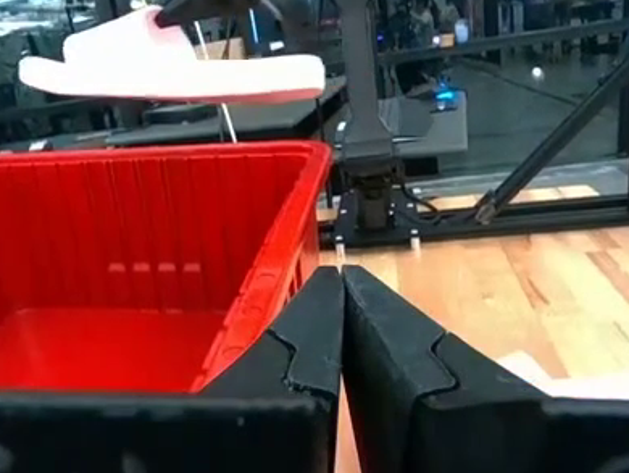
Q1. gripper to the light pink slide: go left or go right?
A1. Left.

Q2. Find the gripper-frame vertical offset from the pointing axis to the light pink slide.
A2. Up by 0.019 m.

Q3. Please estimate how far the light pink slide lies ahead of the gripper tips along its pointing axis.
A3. 0.343 m.

